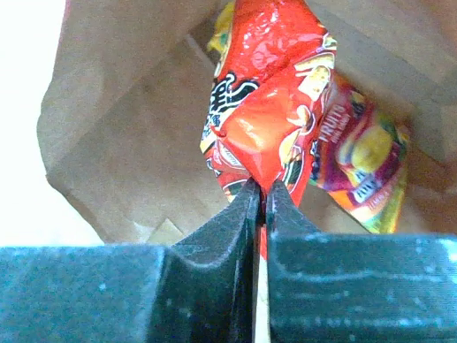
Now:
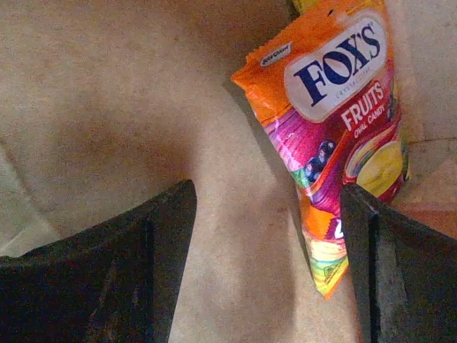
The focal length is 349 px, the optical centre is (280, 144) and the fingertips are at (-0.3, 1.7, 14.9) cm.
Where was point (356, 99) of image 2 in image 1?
[322, 123]
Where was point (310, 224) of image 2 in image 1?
[340, 204]
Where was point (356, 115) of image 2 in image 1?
[327, 130]
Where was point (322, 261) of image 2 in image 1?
[366, 221]
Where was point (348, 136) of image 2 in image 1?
[328, 144]
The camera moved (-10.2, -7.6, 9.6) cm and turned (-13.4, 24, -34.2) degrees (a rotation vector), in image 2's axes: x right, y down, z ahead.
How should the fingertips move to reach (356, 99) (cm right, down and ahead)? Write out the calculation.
Match in image 1: (322, 123)
Lens distortion: small
Without the rotation = (322, 123) rotated by (13.4, -24, 34.2) degrees = (210, 25)
Parallax in x = 210 - 356 = -146 px
Pixels from centre = 210 - 280 = -70 px
Depth = (focal length * move right - pixels from centre * move ahead) / parallax = (349 * (-10.2) - (-70) * 9.6) / (-146) = (-3559.8 - (-672)) / (-146) = -2887.8 / (-146) = 19.8 cm
Right of the camera = (x - centre x) * depth / focal length = (356 - 280) * 19.8 / 349 = 4.3 cm
Down from the camera = (y - centre y) * depth / focal length = (99 - 144) * 19.8 / 349 = -2.6 cm
From the fingertips = (right, down, depth) - fingertips = (4.3, -2.6, 19.8) - (-0.3, 1.7, 14.9) = (4.6, -4.3, 4.9) cm
If I closed now, would that point be between the fingertips? no
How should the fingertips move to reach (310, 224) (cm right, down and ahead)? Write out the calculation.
Match in image 1: (340, 204)
Lens distortion: small
Without the rotation = (340, 204) rotated by (13.4, -24, 34.2) degrees = (179, 106)
Parallax in x = 179 - 310 = -131 px
Pixels from centre = 179 - 280 = -101 px
Depth = (focal length * move right - pixels from centre * move ahead) / parallax = (349 * (-10.2) - (-101) * 9.6) / (-131) = (-3559.8 - (-969.6)) / (-131) = -2590.2 / (-131) = 19.8 cm
Right of the camera = (x - centre x) * depth / focal length = (310 - 280) * 19.8 / 349 = 1.7 cm
Down from the camera = (y - centre y) * depth / focal length = (224 - 144) * 19.8 / 349 = 4.5 cm
From the fingertips = (right, down, depth) - fingertips = (1.7, 4.5, 19.8) - (-0.3, 1.7, 14.9) = (2.0, 2.8, 4.9) cm
If I closed now, would that point be between the fingertips? no
